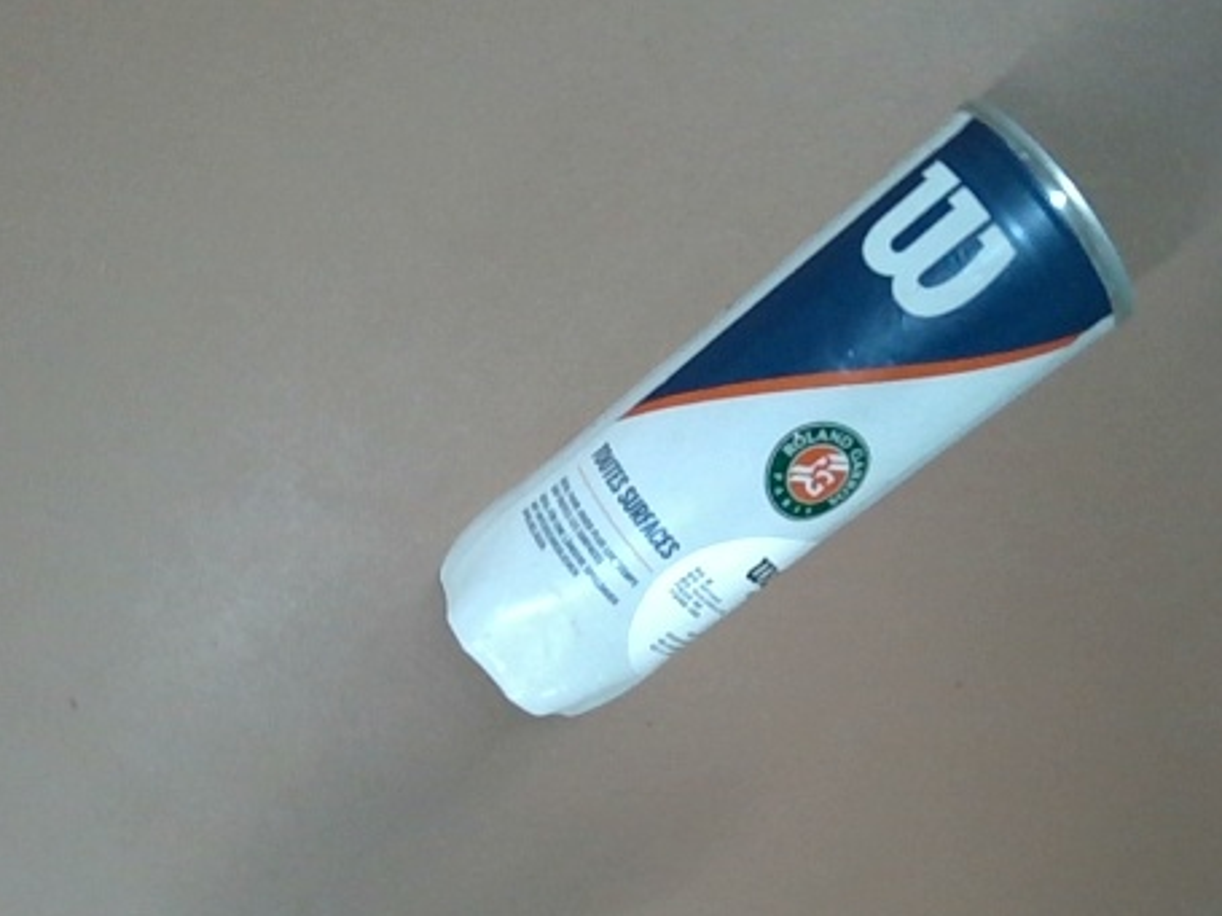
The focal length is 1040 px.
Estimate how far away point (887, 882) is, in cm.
40.7
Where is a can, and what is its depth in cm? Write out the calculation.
Pixel: (780, 458)
Edge pixels: (492, 676), (1076, 186)
Size in the image = √((1076 − 492)² + (676 − 186)²) = 762 px
Physical size ≈ 20.6 cm
Depth = focal length × physical size ÷ size in the image = 1040 × 20.6 ÷ 762 = 28.1 cm
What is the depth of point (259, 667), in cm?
39.9
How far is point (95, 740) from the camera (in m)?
0.416
